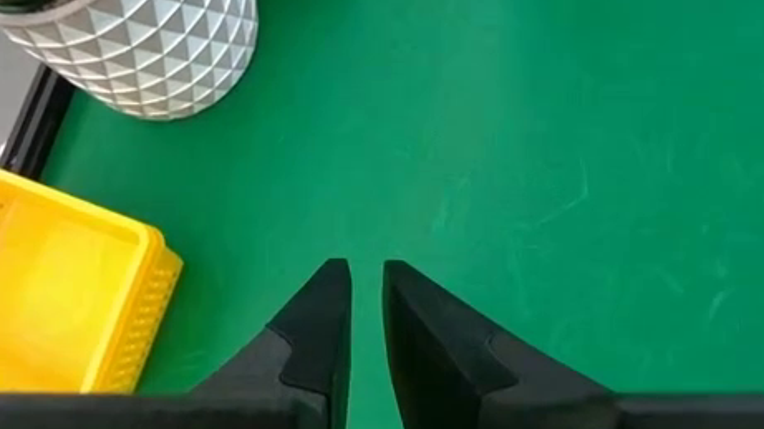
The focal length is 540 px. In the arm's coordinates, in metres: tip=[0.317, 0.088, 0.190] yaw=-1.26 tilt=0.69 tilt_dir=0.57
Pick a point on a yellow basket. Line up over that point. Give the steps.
Yellow basket: at (15, 298)
Where the gripper would land: (410, 339)
Gap right in the picture ≈ -0.244 m
Gap up in the picture ≈ 0.026 m
Picture right, in the arm's axes = (cos(yaw), sin(yaw)) = (cos(-1.26), sin(-1.26)) = (0.306, -0.952)
Picture up, in the arm's axes = (-sin(yaw), cos(yaw)) = (0.952, 0.306)
Move = gap right × picture right + gap up × picture up = -0.244 × (0.306, -0.952) + 0.026 × (0.952, 0.306) = (-0.050, 0.240) m
Goal = tip + move = (0.317, 0.088) + (-0.050, 0.240) = (0.267, 0.328) m
Length of the move = √((-0.050)² + 0.240²) = 0.245 m
Lined up to begin with (within 0.02 m)? 0.245 ≥ 0.02, so no
